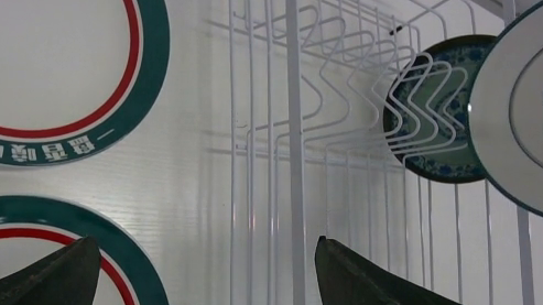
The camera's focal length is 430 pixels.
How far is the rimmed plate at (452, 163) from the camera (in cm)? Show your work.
Physical size ≈ 14.2 cm
Edge pixels: (431, 179), (441, 42)
Apparent size = √((441 - 431)² + (179 - 42)²) = 137 px
Distance from the camera = focal length × physical size / apparent size = 430 × 14.2 / 137 = 44.6 cm
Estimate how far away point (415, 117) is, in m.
0.437
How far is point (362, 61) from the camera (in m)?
0.459
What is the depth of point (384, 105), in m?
0.465
